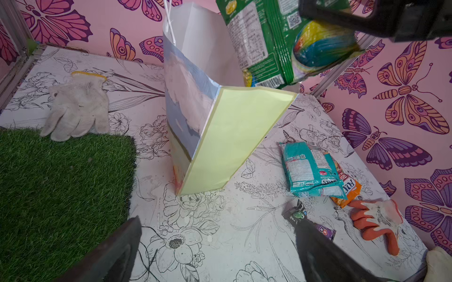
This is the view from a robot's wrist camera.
Relative to the grey-white glove near (75,109), is a rightward gripper move in the camera view a move toward or away from it?
away from

Suppose the green packet near (268,41) is to be moved into the grey-white glove near (75,109)'s column of the photo. Is the needed shift toward the left?
yes

In top-left-origin pixel coordinates, would checking whether the y of the green packet near (268,41) exceeds the y of the grey-white glove near (75,109) return true?
no

